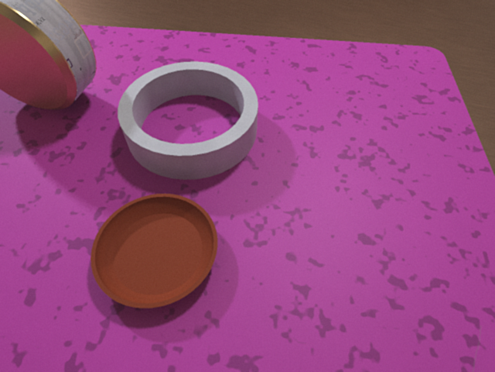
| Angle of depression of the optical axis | 54° |
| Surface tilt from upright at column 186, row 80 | 0° |
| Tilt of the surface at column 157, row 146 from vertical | 90° |
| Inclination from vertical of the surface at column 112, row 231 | 44° |
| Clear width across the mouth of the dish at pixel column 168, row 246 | 6cm |
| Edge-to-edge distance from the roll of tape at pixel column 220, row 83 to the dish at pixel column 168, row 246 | 2cm |
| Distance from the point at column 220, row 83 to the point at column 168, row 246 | 13cm |
